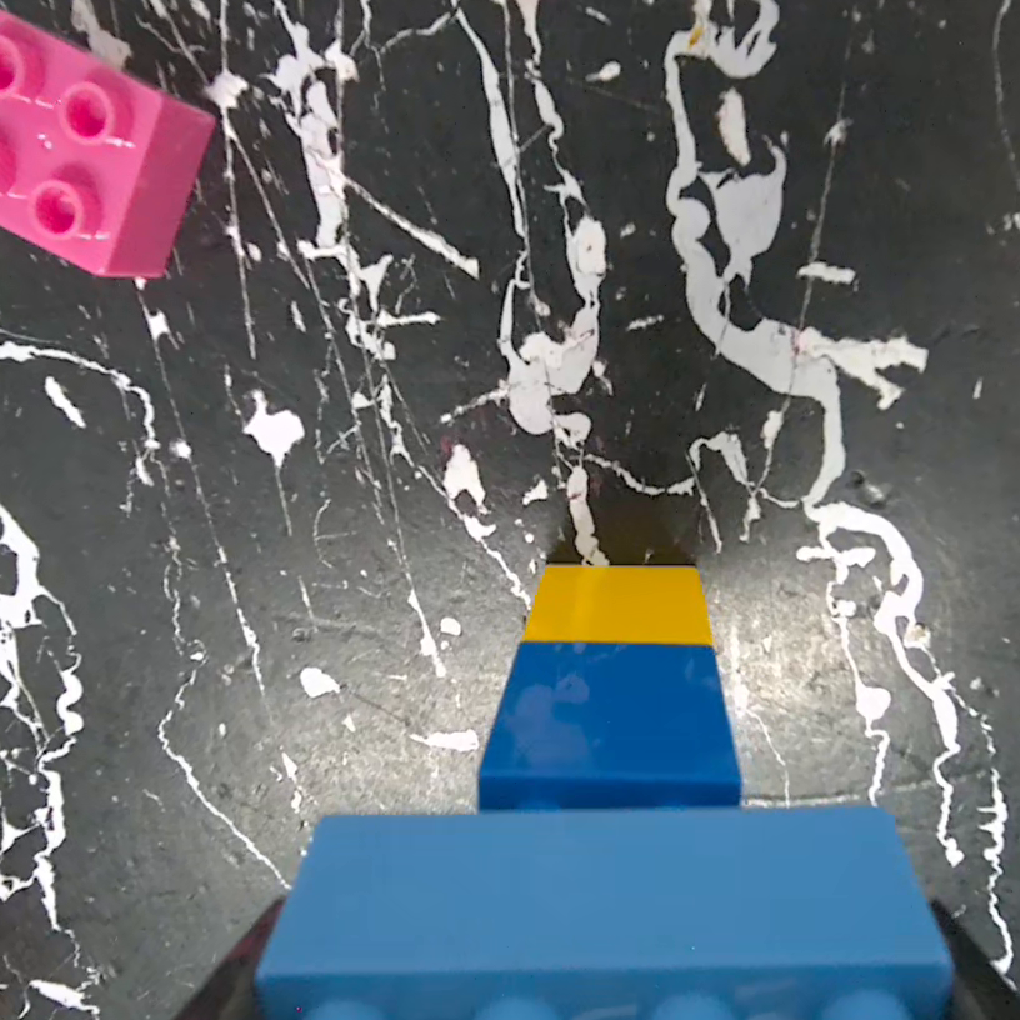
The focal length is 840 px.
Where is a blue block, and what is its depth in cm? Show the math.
Pixel: (609, 734)
Edges: (494, 727), (729, 722)
Span in pixels = √((729 - 494)² + (727 - 722)²) = 235 px
Physical span ≈ 3.2 cm
Distance = focal length × physical span / span in pixels = 840 × 3.2 / 235 = 11.4 cm
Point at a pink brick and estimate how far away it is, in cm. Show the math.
Pixel: (75, 155)
Edges: (26, 240), (111, 70)
Span in pixels = √((111 - 26)² + (240 - 70)²) = 190 px
Physical span ≈ 3.1 cm
Distance = focal length × physical span / span in pixels = 840 × 3.1 / 190 = 13.7 cm
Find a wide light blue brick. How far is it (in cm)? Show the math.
Pixel: (584, 999)
Edges: (264, 1005), (945, 1000)
Span in pixels = √((945 - 264)² + (1005 - 1000)²) = 681 px
Physical span ≈ 5.8 cm
Distance = focal length × physical span / span in pixels = 840 × 5.8 / 681 = 7.2 cm
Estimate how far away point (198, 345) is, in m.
0.17
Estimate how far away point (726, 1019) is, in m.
0.07
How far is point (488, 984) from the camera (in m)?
0.07
